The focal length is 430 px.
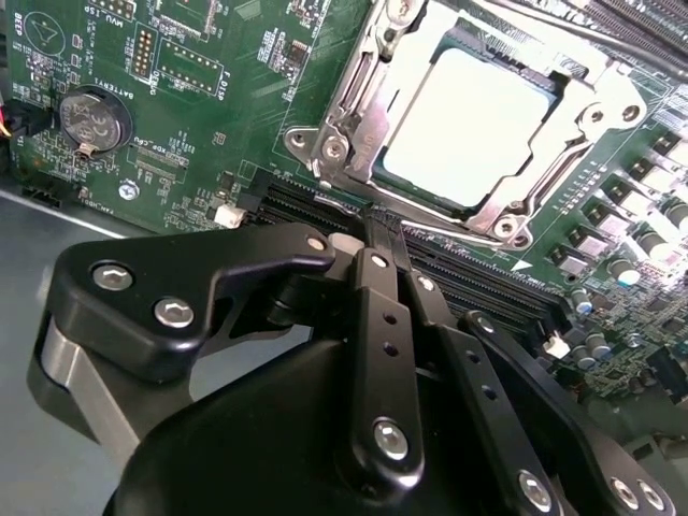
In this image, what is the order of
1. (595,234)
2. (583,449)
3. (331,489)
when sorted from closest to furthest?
(331,489) → (583,449) → (595,234)

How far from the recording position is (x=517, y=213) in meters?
0.155

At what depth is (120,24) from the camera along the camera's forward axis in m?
0.130

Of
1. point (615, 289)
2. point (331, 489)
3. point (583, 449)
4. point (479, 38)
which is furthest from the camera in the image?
point (615, 289)

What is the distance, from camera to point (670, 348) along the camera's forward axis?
0.200 meters

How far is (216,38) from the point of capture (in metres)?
0.131

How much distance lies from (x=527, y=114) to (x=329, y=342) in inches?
3.77

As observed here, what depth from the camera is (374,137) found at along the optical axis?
138mm

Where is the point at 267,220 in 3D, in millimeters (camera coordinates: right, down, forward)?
(-29, -13, 165)

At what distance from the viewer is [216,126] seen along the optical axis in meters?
0.147

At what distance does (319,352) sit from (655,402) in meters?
0.206

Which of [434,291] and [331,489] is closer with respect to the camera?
[331,489]

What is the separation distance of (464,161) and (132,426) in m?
0.121

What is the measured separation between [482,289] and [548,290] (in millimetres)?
29

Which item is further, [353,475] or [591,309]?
[591,309]

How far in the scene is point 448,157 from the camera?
141 millimetres

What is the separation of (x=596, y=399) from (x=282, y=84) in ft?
0.722

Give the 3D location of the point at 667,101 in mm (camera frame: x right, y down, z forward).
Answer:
(103, -49, 134)

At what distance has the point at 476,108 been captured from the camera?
0.428ft

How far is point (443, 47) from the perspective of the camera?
124 mm

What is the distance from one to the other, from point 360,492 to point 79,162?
156mm

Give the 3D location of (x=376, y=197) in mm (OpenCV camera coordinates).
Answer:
(13, -21, 158)
